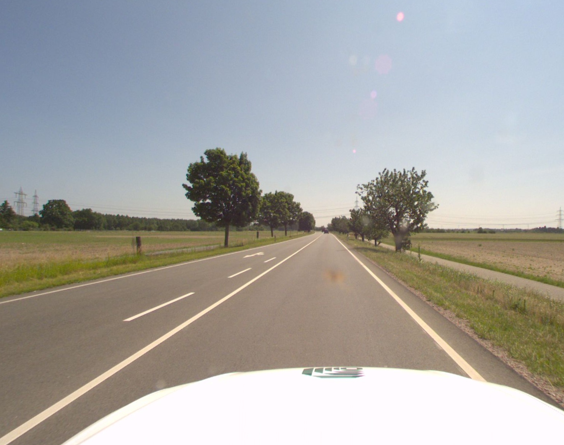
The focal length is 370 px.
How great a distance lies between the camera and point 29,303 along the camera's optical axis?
8955 mm

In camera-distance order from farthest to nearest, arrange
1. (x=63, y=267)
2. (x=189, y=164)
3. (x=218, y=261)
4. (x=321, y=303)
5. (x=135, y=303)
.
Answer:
(x=189, y=164) → (x=218, y=261) → (x=63, y=267) → (x=135, y=303) → (x=321, y=303)

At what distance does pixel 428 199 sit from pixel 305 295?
68.8 ft

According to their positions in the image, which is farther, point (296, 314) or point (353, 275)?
point (353, 275)

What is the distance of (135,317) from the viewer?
7.01m

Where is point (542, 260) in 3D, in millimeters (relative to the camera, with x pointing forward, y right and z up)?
(30305, 23188, -3331)

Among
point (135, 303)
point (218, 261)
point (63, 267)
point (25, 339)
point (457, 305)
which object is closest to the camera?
point (25, 339)

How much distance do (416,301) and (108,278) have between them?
33.7 ft

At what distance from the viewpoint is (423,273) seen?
42.8ft

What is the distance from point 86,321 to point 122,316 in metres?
0.55

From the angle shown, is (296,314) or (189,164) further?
(189,164)

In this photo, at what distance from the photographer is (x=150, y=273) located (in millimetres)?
14470

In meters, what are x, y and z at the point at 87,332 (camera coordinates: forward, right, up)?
(6.12, -2.93, -1.68)

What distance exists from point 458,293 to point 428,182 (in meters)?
20.9

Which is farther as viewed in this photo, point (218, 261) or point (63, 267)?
point (218, 261)

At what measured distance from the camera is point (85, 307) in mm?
8236

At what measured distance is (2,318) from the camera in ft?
24.1

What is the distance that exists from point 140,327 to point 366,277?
7099mm

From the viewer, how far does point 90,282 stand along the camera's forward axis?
12.3 meters

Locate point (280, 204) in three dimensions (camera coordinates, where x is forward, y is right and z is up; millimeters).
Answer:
(68666, 129, 3185)

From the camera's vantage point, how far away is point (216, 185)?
37.8 meters

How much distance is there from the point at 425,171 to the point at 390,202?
349 cm

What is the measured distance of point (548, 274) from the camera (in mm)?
21306
